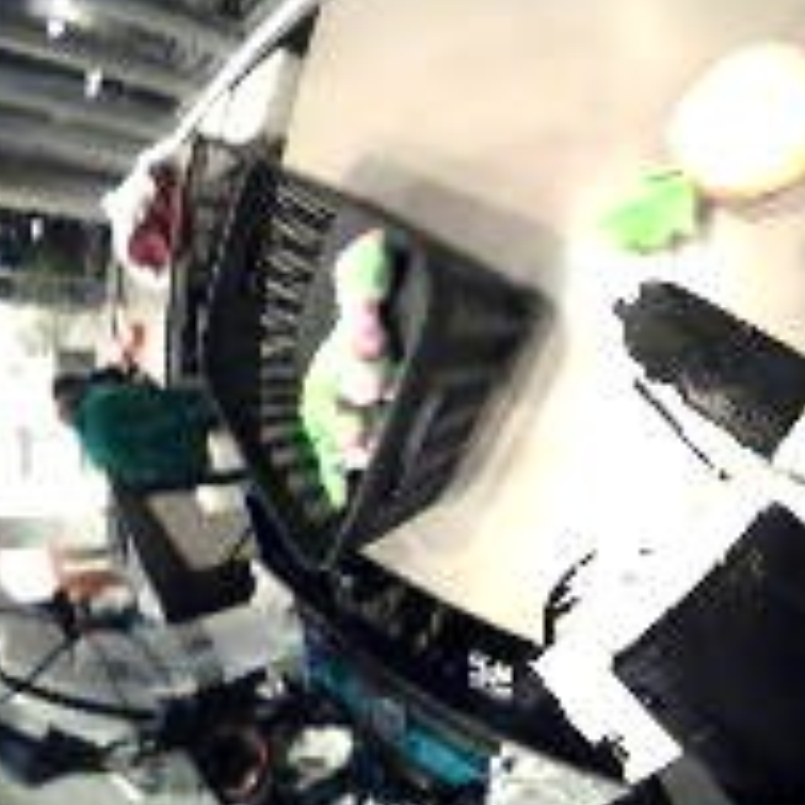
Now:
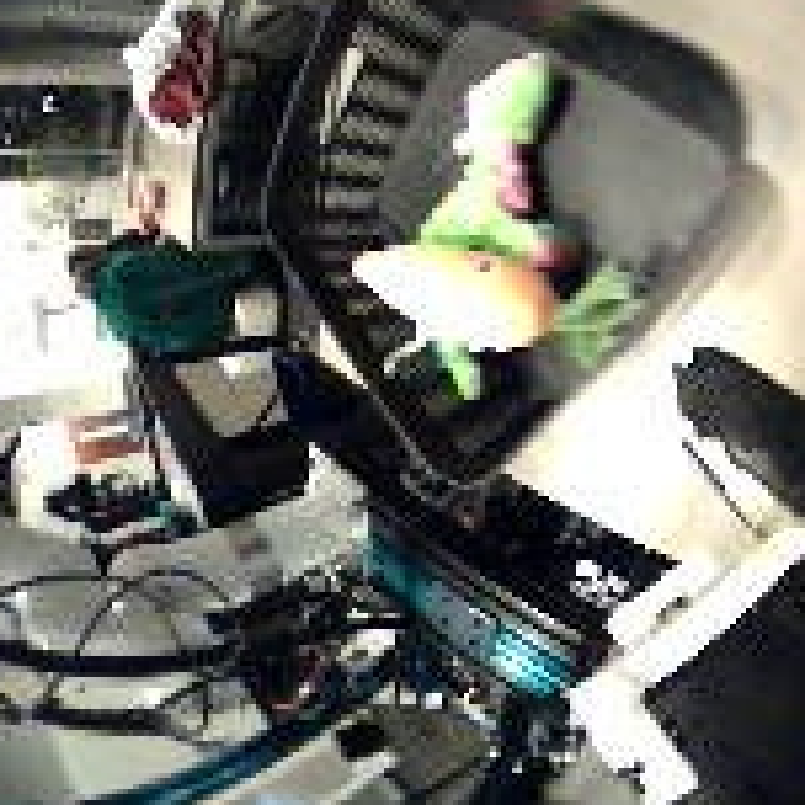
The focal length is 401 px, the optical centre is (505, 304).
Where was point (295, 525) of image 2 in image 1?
[240, 628]
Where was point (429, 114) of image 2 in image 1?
[322, 277]
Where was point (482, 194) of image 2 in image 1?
[343, 342]
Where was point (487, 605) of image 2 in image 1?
[398, 698]
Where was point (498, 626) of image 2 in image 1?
[410, 719]
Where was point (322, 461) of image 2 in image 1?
[263, 573]
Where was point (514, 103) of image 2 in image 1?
[361, 269]
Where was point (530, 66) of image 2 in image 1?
[372, 240]
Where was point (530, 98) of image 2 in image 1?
[372, 265]
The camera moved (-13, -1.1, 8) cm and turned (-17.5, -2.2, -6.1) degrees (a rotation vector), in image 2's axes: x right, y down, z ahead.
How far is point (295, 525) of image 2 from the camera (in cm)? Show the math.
In image 1: (240, 628)
Lens distortion: too large to triangulate
Depth by eye ≈ 43.9 cm
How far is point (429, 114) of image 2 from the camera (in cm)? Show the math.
In image 1: (322, 277)
Lens distortion: too large to triangulate
Depth by eye ≈ 41.3 cm
